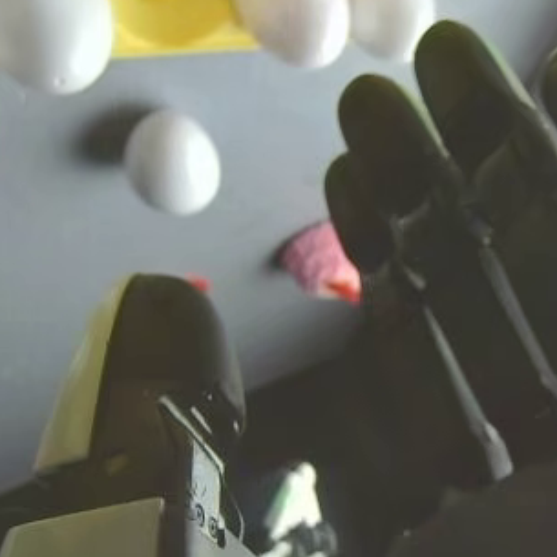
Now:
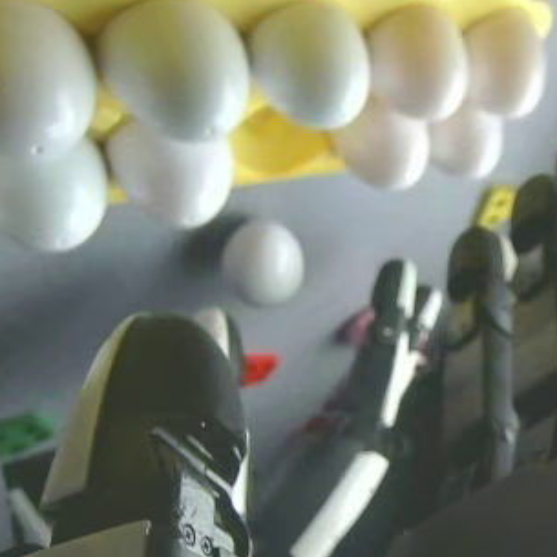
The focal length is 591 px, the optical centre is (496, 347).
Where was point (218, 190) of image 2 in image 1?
[95, 49]
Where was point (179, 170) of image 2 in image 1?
[43, 17]
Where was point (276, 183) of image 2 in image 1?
[175, 58]
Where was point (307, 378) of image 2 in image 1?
[240, 303]
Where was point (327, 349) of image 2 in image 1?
[263, 276]
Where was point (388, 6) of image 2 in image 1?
out of view
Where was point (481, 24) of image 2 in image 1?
out of view
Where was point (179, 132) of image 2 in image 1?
out of view
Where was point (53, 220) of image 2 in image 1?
out of view
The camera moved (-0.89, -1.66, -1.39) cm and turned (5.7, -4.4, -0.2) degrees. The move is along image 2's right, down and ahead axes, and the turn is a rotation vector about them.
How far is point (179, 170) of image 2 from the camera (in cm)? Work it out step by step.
Same point in image 1: (43, 17)
Lens distortion: too large to triangulate
Depth: about 19.1 cm
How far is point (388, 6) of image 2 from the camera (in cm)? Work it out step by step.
Same point in image 1: out of view, so can't triangulate
Depth: about 20.3 cm
